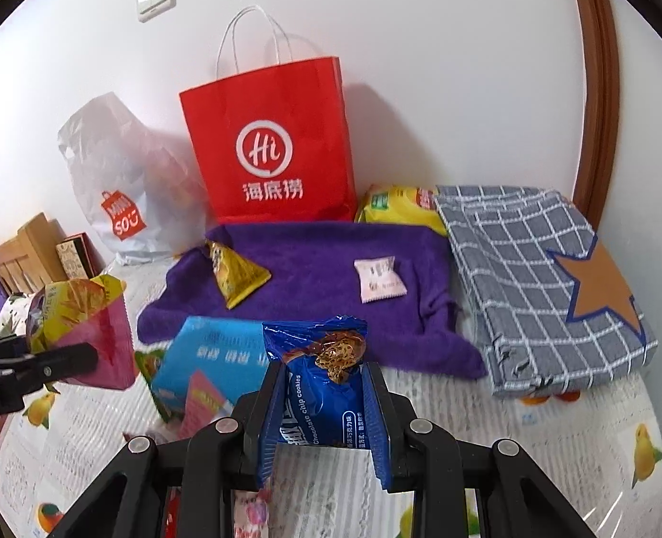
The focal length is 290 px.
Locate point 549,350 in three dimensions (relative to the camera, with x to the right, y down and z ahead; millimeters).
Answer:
(207, 71, 213)

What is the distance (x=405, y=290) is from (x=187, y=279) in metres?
0.281

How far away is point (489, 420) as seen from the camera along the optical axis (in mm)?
201

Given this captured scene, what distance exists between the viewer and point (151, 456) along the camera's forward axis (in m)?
0.056

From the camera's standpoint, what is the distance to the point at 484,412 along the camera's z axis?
20.8cm

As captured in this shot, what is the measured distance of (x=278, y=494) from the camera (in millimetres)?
173

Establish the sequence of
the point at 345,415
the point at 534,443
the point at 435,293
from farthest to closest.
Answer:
the point at 435,293
the point at 534,443
the point at 345,415

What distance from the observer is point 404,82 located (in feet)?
1.297

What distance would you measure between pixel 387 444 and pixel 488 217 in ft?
1.318

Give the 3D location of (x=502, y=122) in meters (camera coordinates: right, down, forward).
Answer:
(0.296, -0.260, 0.401)

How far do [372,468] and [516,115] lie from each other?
55.2 centimetres

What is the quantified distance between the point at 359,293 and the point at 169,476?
29.6cm

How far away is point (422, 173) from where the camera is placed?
0.483 metres

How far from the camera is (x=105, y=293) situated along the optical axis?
6.55 inches

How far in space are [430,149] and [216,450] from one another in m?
0.510

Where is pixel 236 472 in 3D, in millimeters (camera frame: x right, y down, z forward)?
(-24, 51, 59)

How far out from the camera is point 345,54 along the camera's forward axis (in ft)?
1.241

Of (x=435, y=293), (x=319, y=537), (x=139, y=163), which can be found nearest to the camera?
(x=319, y=537)

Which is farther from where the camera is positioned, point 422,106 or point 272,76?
point 422,106

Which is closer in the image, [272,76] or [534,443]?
[534,443]

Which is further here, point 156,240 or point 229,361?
point 156,240

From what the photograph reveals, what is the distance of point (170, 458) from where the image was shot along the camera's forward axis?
60 mm

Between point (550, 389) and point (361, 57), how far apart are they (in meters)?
0.502
